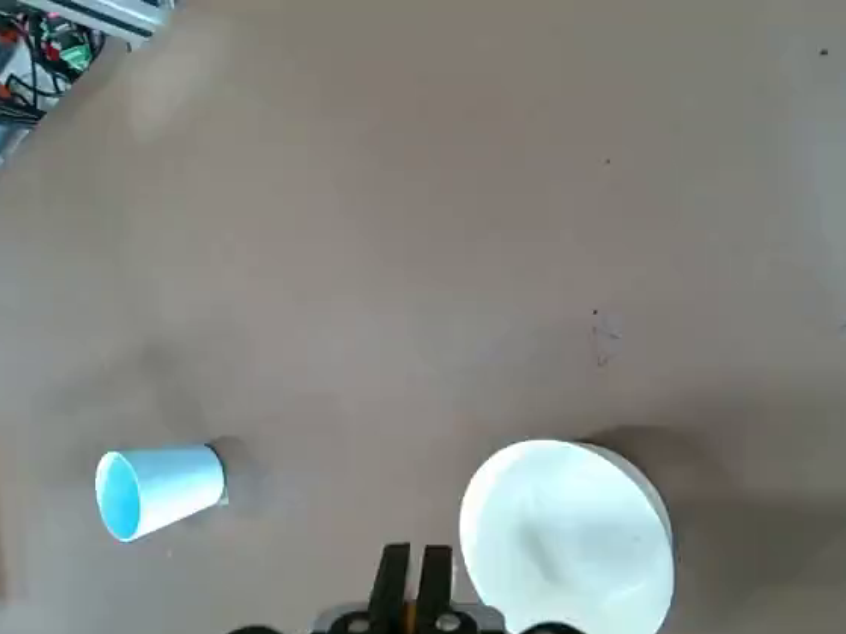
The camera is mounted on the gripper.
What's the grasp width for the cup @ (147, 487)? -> It measures about 0.063 metres.
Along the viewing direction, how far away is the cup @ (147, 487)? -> About 0.465 metres from the camera.
